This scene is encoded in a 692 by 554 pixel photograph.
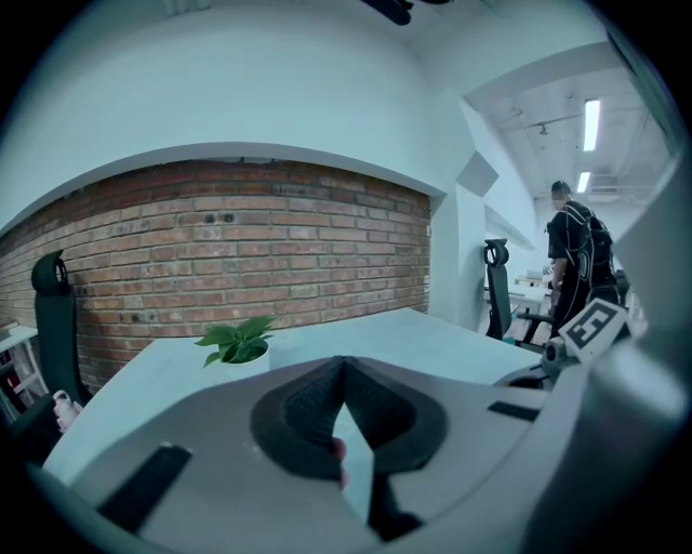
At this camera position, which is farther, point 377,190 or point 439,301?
point 439,301

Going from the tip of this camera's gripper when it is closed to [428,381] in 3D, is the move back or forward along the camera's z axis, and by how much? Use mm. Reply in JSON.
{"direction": "back", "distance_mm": 46}

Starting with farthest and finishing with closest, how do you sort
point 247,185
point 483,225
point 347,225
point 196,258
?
point 483,225 → point 347,225 → point 247,185 → point 196,258

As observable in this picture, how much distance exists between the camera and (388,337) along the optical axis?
0.565 metres

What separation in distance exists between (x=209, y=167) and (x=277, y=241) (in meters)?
0.411

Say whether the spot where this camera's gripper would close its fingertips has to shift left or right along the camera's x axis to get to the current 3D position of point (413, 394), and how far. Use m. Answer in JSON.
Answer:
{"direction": "right", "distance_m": 0.020}

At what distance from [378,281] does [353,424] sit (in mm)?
641

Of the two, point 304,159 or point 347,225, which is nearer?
point 304,159

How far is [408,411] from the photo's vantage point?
0.162ft

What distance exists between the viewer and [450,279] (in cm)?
85.0

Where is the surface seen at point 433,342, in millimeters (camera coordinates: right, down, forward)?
(299, 224, 500)

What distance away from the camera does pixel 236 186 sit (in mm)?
500

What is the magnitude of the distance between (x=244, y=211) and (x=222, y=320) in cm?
42.2

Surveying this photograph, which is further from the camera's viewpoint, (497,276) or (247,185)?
(497,276)

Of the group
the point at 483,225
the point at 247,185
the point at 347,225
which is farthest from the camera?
the point at 483,225

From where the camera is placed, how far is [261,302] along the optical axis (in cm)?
58.5

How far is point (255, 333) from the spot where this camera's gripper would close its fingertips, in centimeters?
28.7

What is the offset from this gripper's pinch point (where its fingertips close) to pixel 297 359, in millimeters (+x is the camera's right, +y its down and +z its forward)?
(-144, 182, 318)

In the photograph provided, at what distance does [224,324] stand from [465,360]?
82.3 centimetres

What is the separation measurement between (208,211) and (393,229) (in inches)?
32.55

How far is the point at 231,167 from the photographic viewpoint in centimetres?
47.9

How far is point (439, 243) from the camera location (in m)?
0.897

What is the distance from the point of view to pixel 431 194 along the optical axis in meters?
0.842

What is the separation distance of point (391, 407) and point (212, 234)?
69.5cm

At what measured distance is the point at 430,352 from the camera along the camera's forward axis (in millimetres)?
444

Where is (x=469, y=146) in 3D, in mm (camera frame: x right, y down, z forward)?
(662, -699, 603)

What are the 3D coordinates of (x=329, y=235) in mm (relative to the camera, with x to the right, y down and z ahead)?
(-70, -178, 676)
